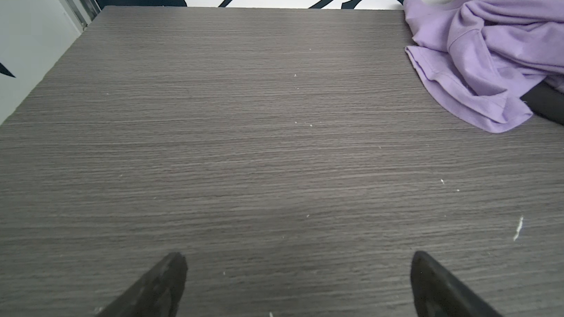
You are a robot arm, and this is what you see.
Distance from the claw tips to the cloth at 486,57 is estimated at 285 mm.
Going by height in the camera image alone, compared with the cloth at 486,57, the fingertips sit lower.
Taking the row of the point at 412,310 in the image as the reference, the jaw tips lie above it.
